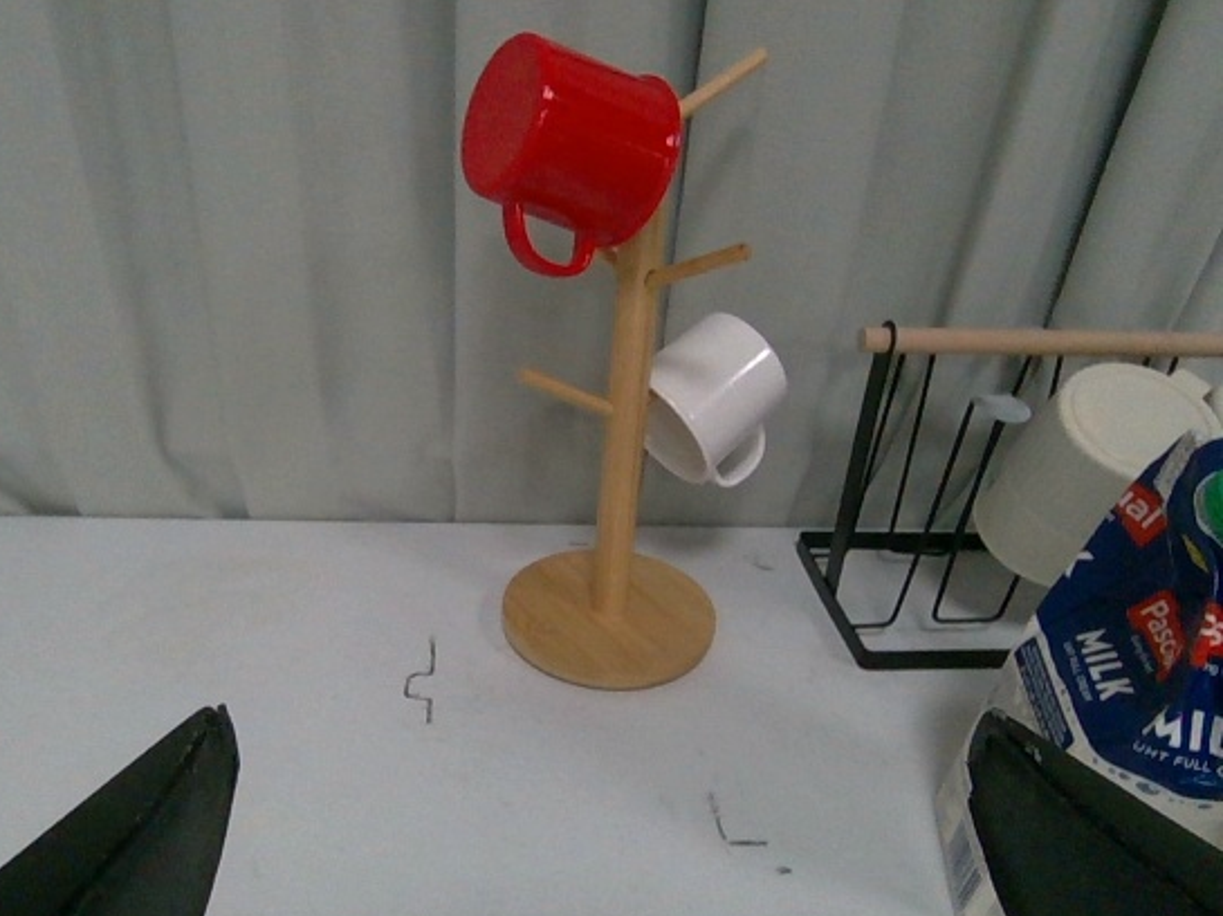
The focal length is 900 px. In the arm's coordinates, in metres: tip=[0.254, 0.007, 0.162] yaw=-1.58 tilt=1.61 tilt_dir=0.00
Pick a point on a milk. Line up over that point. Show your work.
Milk: pixel (1132, 674)
Spot straight below the gripper: below the image
Error right in the image ≈ 0.206 m
Error up in the image ≈ 0.160 m
Image right, in the arm's axes = (cos(yaw), sin(yaw)) = (cos(-1.58), sin(-1.58)) = (-0.009, -1.000)
Image up, in the arm's axes = (-sin(yaw), cos(yaw)) = (1.000, -0.009)
Move = error right × image right + error up × image up = 0.206 × (-0.009, -1.000) + 0.160 × (1.000, -0.009) = (0.158, -0.207) m
Target = tip + move = (0.254, 0.007) + (0.158, -0.207) = (0.412, -0.200) m
Length of the move = √(0.158² + (-0.207)²) = 0.260 m
Lined up before moving (within 0.02 m)? 0.260 ≥ 0.02, so no
